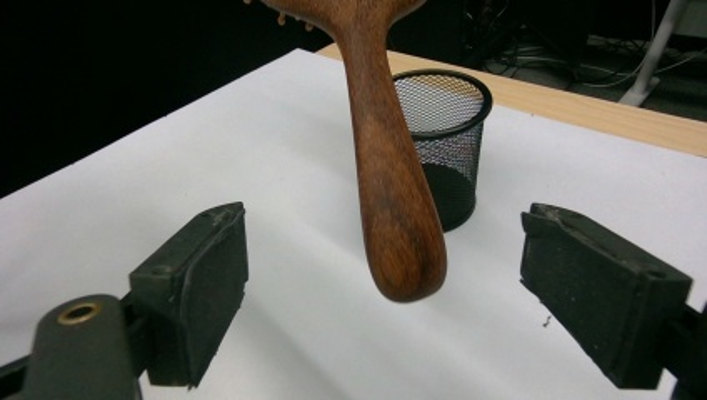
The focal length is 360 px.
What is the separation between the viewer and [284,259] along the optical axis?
292 millimetres

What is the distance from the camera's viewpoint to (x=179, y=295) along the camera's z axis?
2.48 inches

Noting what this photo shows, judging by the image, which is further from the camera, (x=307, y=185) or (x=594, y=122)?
(x=594, y=122)

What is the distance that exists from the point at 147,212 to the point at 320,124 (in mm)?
208

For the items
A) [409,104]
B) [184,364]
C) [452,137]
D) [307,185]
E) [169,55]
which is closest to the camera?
[184,364]

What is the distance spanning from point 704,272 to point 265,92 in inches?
19.16

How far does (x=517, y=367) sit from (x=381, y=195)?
15.3 cm

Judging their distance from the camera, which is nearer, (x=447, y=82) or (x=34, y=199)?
(x=447, y=82)

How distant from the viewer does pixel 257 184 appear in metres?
0.366

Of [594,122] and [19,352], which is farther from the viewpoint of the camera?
[594,122]

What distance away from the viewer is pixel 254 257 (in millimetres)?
299

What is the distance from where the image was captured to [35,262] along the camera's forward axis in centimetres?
33.2

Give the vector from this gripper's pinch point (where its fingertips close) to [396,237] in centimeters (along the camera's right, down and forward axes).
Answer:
(0.6, 0.7, 1.4)

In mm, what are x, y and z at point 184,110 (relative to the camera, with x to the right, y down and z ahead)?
(-237, -124, 507)

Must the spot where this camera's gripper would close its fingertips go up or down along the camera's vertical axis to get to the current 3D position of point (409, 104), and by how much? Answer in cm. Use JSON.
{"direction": "up", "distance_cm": 8.4}

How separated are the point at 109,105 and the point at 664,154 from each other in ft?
2.710

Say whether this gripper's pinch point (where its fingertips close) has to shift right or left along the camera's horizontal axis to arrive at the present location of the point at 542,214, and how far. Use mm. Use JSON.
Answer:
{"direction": "right", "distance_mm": 38}

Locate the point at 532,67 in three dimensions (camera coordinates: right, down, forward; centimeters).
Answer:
(84.7, -62.2, 169.8)

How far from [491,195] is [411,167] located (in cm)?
20.2

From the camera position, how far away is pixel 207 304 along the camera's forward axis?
0.073 meters

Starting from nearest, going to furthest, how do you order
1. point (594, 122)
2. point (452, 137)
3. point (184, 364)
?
point (184, 364) < point (452, 137) < point (594, 122)

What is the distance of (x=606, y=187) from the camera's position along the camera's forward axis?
296 mm

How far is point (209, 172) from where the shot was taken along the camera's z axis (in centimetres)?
39.4

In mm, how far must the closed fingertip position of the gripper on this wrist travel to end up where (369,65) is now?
60

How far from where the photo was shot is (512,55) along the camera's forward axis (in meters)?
1.801

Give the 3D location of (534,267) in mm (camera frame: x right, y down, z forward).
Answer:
(47, 18, 94)
